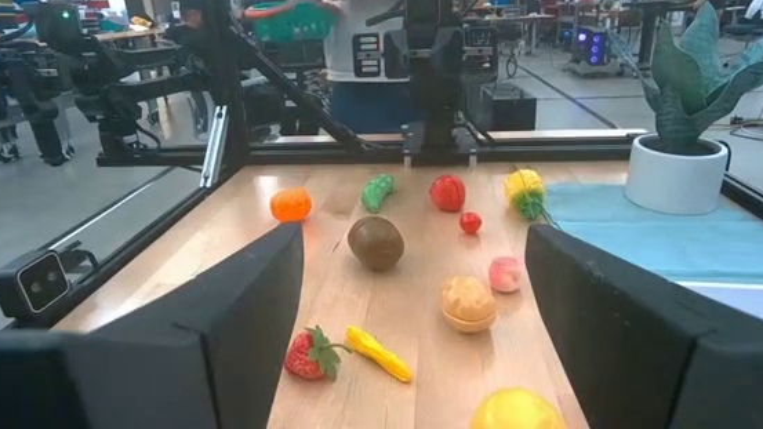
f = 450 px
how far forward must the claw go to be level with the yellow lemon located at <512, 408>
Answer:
Around 8.7 centimetres to go.
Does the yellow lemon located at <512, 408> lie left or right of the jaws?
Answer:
Looks like right.
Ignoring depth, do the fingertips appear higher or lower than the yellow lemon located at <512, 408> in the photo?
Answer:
The fingertips are higher in the photo.
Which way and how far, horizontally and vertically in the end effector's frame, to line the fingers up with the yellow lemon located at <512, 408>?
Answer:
The gripper should go 6.4 centimetres right and 14.7 centimetres down.
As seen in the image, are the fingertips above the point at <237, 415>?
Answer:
Yes.
